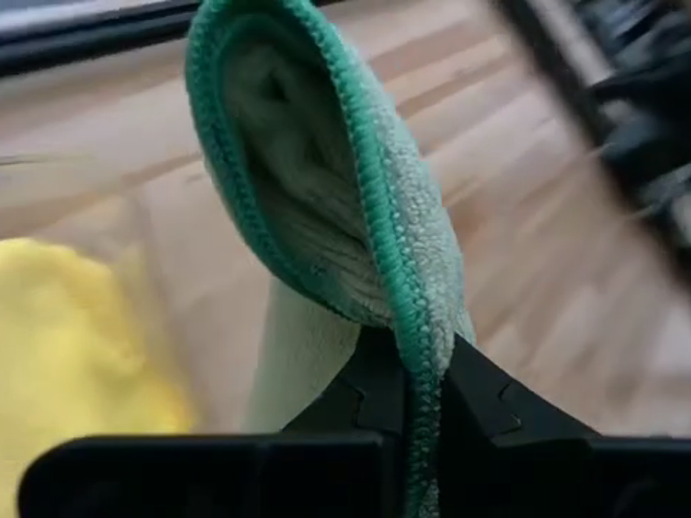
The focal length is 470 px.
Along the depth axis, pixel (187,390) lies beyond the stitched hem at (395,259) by 19.8 cm.
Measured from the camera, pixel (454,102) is 49.3 cm away.
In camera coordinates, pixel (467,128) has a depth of 49.0 cm.
